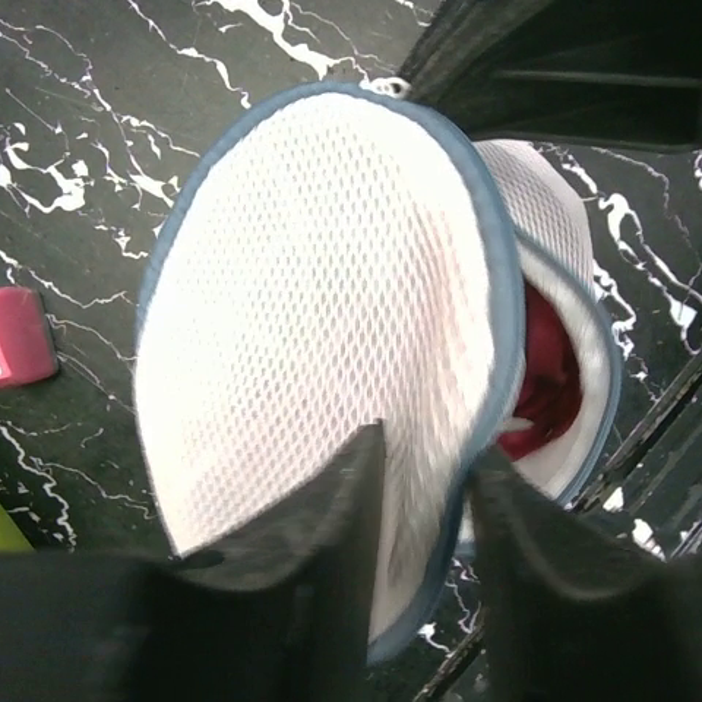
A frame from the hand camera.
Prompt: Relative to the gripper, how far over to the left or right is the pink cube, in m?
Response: left: 0.174 meters

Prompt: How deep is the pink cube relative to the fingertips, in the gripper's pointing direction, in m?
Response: about 0.086 meters

